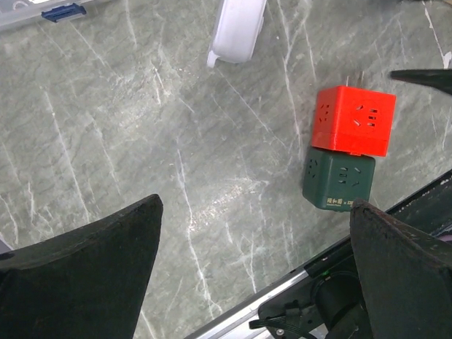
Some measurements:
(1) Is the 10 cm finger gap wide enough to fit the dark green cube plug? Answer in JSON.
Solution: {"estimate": true}
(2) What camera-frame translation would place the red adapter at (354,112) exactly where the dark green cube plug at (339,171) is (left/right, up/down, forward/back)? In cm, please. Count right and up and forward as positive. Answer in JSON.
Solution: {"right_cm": -1.0, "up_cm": -5.4, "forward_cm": 1.6}
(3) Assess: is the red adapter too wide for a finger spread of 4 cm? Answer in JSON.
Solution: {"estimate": true}
